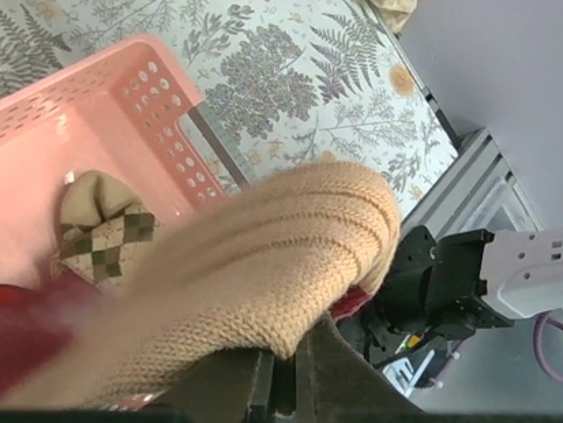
Q1. For pixel column 265, row 303 and pixel column 90, row 149, which is farther from the camera?
[A] pixel column 265, row 303
[B] pixel column 90, row 149
A1. [B]

Q2. For pixel column 164, row 93 and pixel column 356, row 358, which is farther from the camera?
[A] pixel column 164, row 93
[B] pixel column 356, row 358
A2. [A]

Q3. For pixel column 263, row 344 and pixel column 477, row 216, which is farther from the camera?
[A] pixel column 477, row 216
[B] pixel column 263, row 344
A3. [A]

Q4. What is the depth value of pixel column 281, row 142?
[A] 128 millimeters
[B] 274 millimeters
[C] 589 millimeters
A4. [C]

Q5. What's the 3D distance pixel column 265, row 303 to pixel column 90, row 149?
[A] 1890 millimeters
[B] 401 millimeters
[C] 870 millimeters
[D] 4102 millimeters
A5. [B]

